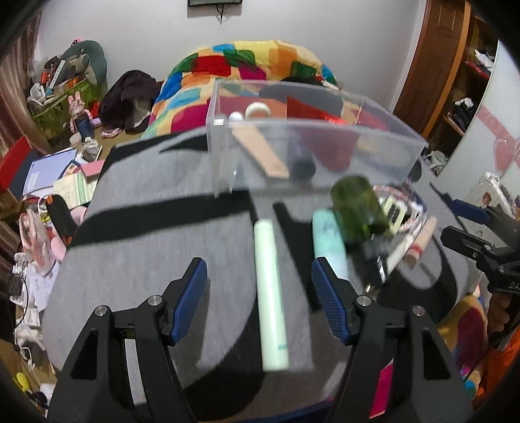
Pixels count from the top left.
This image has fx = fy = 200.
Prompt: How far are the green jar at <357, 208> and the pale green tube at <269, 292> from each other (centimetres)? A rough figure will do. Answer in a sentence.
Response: The estimated distance from the pale green tube at <269, 292> to the green jar at <357, 208> is 9 cm.

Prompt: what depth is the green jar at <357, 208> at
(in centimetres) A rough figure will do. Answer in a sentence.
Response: The green jar at <357, 208> is at a depth of 14 cm.

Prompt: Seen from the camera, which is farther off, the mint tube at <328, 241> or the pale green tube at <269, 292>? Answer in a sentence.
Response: Measured from the camera, the farther of the mint tube at <328, 241> and the pale green tube at <269, 292> is the mint tube.

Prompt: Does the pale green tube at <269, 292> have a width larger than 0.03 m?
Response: nope

